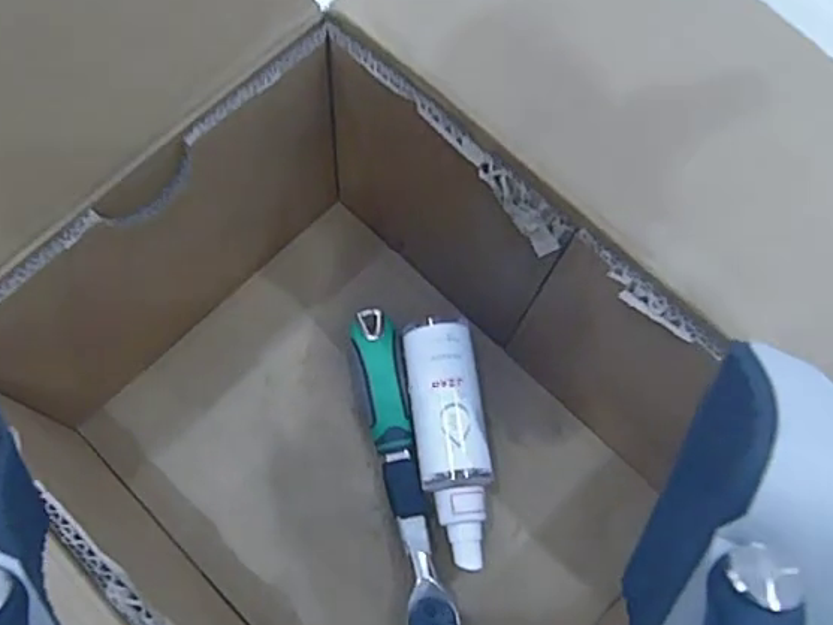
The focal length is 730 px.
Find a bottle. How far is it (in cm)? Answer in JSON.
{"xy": [438, 355], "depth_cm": 38.9}
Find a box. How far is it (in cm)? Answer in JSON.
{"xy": [53, 108], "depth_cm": 27.6}
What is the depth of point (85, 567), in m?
0.255
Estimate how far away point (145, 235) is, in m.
0.332
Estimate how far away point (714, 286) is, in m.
0.284
